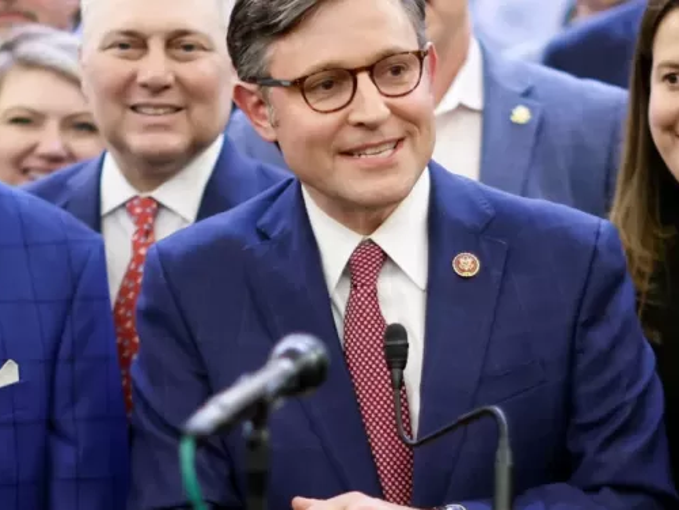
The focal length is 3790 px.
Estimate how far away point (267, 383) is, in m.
5.12
